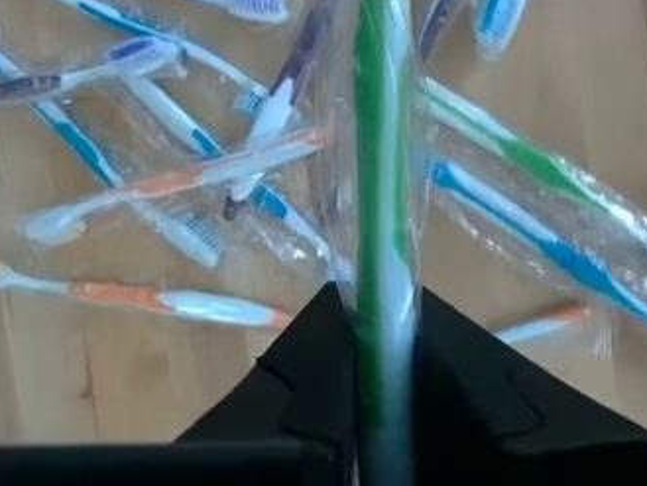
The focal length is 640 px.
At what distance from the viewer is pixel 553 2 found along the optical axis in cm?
28.5

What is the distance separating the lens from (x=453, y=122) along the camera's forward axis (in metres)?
0.294

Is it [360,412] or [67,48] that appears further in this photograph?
[67,48]

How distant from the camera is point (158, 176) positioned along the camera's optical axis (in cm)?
31.7

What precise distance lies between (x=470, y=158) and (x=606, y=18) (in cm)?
8.7

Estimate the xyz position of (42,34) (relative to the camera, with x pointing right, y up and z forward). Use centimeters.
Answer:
(-14.5, 10.7, 32.3)

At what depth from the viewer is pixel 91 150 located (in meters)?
0.321

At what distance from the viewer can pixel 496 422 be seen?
63 millimetres

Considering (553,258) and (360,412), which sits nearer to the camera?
(360,412)

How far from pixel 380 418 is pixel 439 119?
23.6 centimetres

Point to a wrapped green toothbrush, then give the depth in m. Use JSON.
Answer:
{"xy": [380, 111], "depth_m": 0.085}

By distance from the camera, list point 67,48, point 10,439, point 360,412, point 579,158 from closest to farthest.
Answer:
point 360,412
point 579,158
point 67,48
point 10,439

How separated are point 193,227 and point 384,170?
0.245 meters

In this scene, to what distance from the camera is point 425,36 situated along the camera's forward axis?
28.8 centimetres

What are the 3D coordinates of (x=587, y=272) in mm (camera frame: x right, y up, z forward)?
(119, -13, 288)

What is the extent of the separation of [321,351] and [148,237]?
0.263 metres

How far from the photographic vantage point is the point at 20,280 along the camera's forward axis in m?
0.340

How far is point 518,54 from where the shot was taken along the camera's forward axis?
29.1 cm
